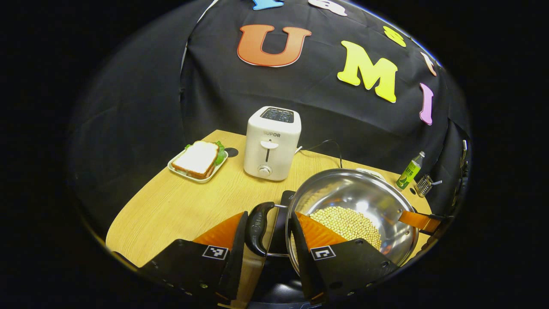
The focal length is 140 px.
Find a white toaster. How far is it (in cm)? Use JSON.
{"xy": [273, 132], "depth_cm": 26.1}
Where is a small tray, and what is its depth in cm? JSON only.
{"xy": [180, 173], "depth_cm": 26.4}
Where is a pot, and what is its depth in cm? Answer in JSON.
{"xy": [345, 188], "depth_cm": 21.6}
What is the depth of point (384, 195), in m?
0.20
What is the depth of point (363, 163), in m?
0.61
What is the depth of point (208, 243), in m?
0.07
